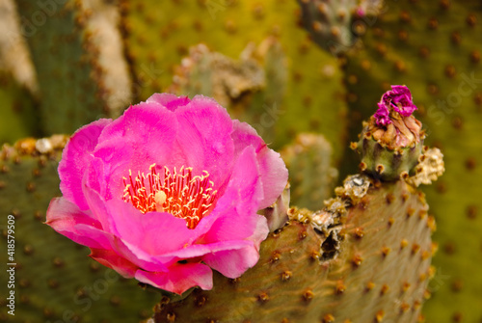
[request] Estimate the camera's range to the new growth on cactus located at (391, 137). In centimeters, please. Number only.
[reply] 27.0
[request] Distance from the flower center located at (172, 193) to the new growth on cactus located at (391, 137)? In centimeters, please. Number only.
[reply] 7.5
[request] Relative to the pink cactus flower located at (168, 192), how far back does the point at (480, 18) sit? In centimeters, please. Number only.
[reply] 11.0
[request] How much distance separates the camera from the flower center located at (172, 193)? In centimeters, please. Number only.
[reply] 25.4
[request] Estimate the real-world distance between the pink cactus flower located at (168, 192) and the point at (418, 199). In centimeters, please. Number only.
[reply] 9.6
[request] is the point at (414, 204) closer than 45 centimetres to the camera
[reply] yes
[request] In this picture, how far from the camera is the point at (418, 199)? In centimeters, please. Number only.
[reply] 29.5
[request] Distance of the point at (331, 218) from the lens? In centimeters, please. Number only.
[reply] 27.3
